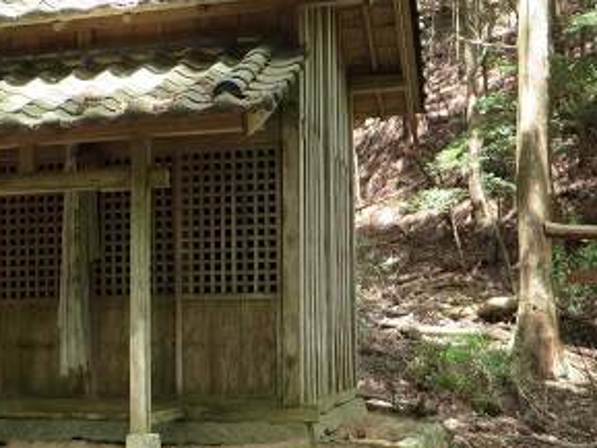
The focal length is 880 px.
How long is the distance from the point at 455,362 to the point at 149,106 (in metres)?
10.0

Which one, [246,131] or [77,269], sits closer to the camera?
[246,131]

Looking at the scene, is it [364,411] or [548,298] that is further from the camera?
[548,298]

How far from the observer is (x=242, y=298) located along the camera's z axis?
26.0 ft

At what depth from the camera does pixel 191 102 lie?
20.9 feet

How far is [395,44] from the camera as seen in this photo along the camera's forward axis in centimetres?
1075

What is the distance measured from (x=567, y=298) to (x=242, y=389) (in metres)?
12.3

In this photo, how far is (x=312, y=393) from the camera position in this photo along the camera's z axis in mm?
7952

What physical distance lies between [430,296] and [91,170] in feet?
50.2

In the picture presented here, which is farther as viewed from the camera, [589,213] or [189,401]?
[589,213]

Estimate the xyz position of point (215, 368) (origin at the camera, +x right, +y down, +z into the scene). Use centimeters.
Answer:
(-75, 130, 790)

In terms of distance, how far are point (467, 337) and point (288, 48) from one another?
35.2 ft

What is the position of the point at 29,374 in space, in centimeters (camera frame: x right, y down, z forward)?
(-256, 145, 815)

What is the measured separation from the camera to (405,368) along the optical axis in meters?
15.2

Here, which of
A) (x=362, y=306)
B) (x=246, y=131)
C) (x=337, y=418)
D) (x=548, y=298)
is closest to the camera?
(x=246, y=131)

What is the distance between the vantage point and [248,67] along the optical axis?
22.9 ft

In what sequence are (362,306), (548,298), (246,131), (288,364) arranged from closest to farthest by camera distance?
(246,131) → (288,364) → (548,298) → (362,306)

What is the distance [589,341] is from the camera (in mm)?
18671

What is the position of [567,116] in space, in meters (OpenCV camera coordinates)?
(6.32, -2.56, 23.10)

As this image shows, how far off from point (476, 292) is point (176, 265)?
14215 mm

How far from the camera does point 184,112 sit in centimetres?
627

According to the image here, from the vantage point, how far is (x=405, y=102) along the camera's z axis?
495 inches

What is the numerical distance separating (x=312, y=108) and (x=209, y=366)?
8.65 ft
